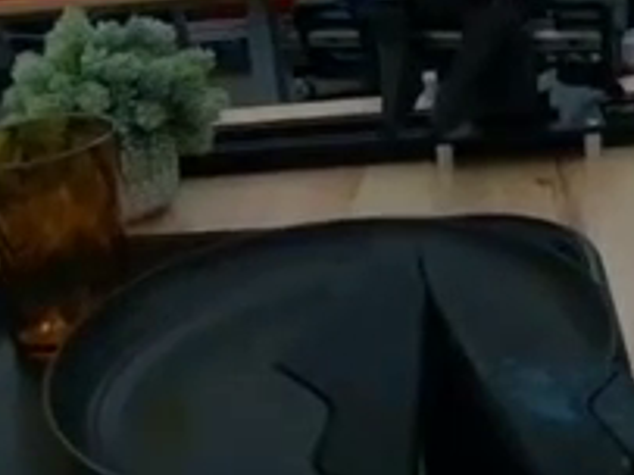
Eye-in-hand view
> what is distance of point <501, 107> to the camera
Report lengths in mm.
The camera is 711 millimetres from point <501, 107>.
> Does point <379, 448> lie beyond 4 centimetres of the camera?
Yes
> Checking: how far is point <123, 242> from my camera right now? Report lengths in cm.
I'd say 56.0 centimetres.
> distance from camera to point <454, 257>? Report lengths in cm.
Somewhere near 53.0 centimetres.
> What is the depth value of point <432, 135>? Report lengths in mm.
That's 731 millimetres.
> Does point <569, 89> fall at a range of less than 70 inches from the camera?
Yes
